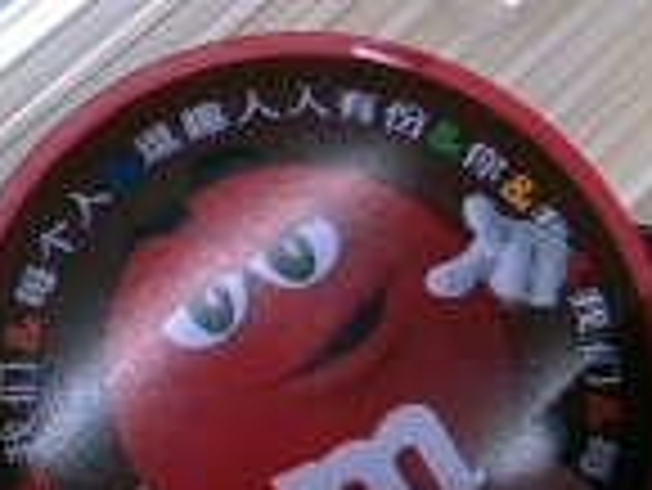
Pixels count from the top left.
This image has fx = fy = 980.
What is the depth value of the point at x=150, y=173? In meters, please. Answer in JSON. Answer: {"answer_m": 0.081}
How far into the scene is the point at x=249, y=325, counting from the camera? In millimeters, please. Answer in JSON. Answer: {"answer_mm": 80}
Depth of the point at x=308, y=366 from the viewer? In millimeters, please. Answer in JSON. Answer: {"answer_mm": 80}
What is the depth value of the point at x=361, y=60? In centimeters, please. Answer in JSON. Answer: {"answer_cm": 8.4}
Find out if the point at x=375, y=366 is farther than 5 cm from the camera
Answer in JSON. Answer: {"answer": true}
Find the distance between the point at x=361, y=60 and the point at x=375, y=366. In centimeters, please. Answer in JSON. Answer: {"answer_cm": 2.6}
